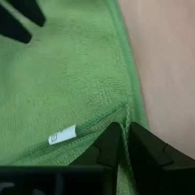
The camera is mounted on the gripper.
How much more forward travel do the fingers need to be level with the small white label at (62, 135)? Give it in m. 0.015 m
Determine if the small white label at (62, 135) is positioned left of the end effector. yes
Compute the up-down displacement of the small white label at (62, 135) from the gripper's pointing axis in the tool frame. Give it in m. down by 0.015 m
